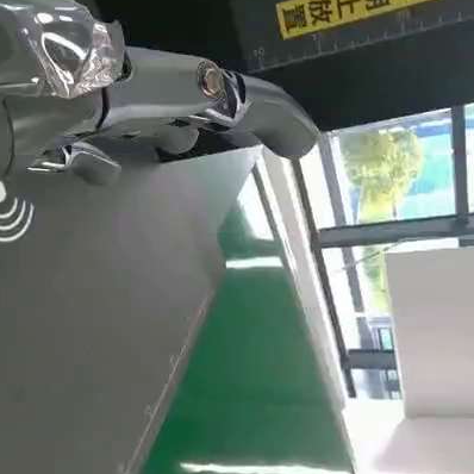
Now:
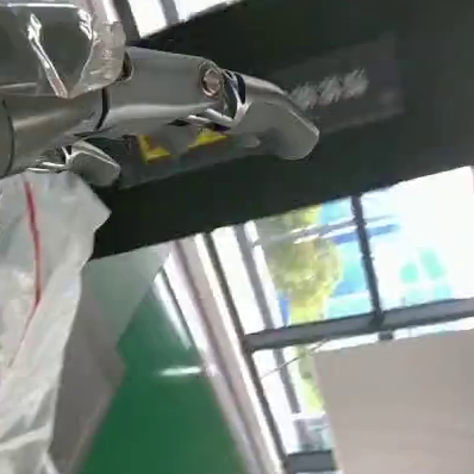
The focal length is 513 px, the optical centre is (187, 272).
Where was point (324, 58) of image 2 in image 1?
out of view
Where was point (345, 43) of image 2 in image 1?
out of view
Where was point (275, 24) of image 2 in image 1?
out of view
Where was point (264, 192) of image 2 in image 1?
[423, 83]
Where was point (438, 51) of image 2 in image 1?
out of view
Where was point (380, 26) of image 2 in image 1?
out of view
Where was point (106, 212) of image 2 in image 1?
hidden
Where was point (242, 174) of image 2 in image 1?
[399, 60]
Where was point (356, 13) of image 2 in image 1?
out of view
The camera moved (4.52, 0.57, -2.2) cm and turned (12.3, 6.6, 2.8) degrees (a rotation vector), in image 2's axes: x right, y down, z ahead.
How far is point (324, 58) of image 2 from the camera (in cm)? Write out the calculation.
In image 1: out of view, so can't triangulate
Depth by eye ≈ 30.1 cm
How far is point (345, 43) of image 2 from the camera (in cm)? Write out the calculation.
In image 1: out of view, so can't triangulate
Depth by eye ≈ 29.4 cm
